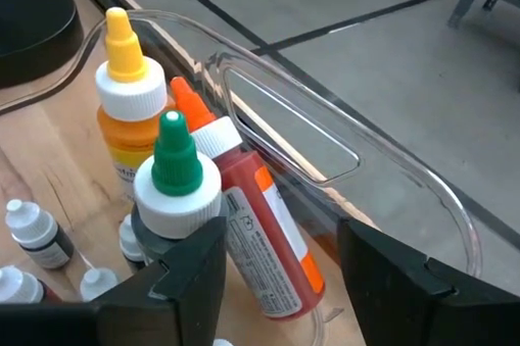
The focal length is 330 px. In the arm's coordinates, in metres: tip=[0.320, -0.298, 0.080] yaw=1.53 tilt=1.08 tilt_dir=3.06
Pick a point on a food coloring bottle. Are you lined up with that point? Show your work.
Food coloring bottle: pixel (276, 265)
Where the gripper would land if it went straight down: (278, 272)
Offset right in the image ≈ -0.001 m
Offset up in the image ≈ 0.002 m
Image right, in the arm's axes = (cos(yaw), sin(yaw)) = (cos(1.53), sin(1.53)) = (0.041, 0.999)
Image up, in the arm's axes = (-sin(yaw), cos(yaw)) = (-0.999, 0.041)
Move = offset right · image right + offset up · image up = -0.001 · (0.041, 0.999) + 0.002 · (-0.999, 0.041) = (-0.002, -0.001) m
New position = tip + move = (0.320, -0.298) + (-0.002, -0.001) = (0.318, -0.299) m
Length of the move = √((-0.002)² + (-0.001)²) = 0.002 m
Lined up (within 0.02 m)? 0.002 < 0.02, so yes
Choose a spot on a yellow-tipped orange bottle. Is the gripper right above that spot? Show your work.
Yellow-tipped orange bottle: pixel (131, 82)
Where the gripper would land if it went straight down: (278, 272)
Offset right in the image ≈ -0.062 m
Offset up in the image ≈ 0.054 m
Image right, in the arm's axes = (cos(yaw), sin(yaw)) = (cos(1.53), sin(1.53)) = (0.041, 0.999)
Image up, in the arm's axes = (-sin(yaw), cos(yaw)) = (-0.999, 0.041)
Move = offset right · image right + offset up · image up = -0.062 · (0.041, 0.999) + 0.054 · (-0.999, 0.041) = (-0.056, -0.060) m
New position = tip + move = (0.320, -0.298) + (-0.056, -0.060) = (0.264, -0.358) m
Length of the move = √((-0.056)² + (-0.060)²) = 0.082 m
Lined up (within 0.02 m)? 0.082 ≥ 0.02, so no
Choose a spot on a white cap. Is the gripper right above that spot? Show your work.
White cap: pixel (10, 286)
Where the gripper would land if it went straight down: (278, 272)
Offset right in the image ≈ -0.107 m
Offset up in the image ≈ -0.005 m
Image right, in the arm's axes = (cos(yaw), sin(yaw)) = (cos(1.53), sin(1.53)) = (0.041, 0.999)
Image up, in the arm's axes = (-sin(yaw), cos(yaw)) = (-0.999, 0.041)
Move = offset right · image right + offset up · image up = -0.107 · (0.041, 0.999) + (-0.005) · (-0.999, 0.041) = (0.001, -0.107) m
New position = tip + move = (0.320, -0.298) + (0.001, -0.107) = (0.321, -0.405) m
Length of the move = √(0.001² + (-0.107)²) = 0.107 m
Lined up (within 0.02 m)? 0.107 ≥ 0.02, so no
